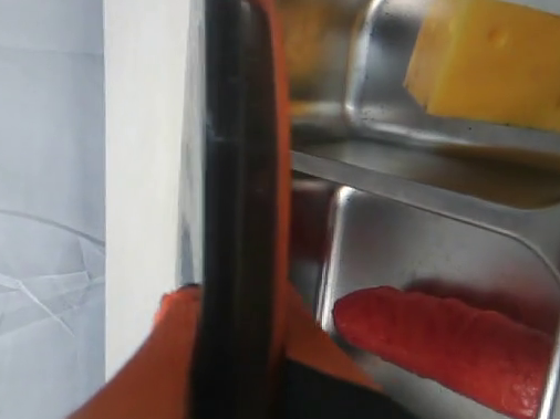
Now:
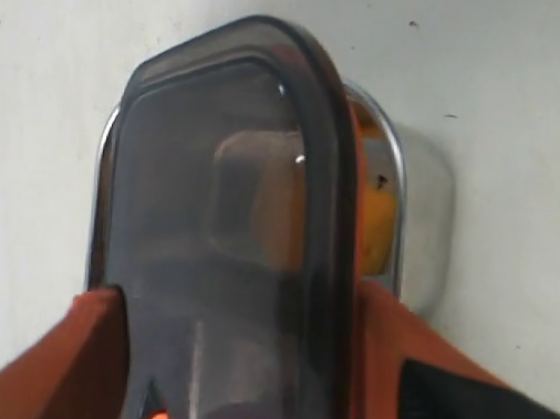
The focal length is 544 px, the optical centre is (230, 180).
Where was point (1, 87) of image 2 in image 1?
out of view
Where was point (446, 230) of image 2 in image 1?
out of view
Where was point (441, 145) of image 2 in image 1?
out of view
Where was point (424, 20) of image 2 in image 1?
out of view
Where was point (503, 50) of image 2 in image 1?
out of view
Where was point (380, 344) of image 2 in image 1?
on the gripper
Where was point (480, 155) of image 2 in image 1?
out of view
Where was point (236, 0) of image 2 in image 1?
out of view
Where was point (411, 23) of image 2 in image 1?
out of view
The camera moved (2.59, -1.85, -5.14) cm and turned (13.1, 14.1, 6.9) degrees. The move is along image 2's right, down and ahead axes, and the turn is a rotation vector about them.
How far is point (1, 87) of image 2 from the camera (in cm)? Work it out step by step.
Same point in image 1: out of view, so can't triangulate
Depth by eye ~ 46.3 cm
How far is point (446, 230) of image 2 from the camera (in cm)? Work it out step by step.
Same point in image 1: out of view, so can't triangulate
Depth by eye ~ 19.4 cm
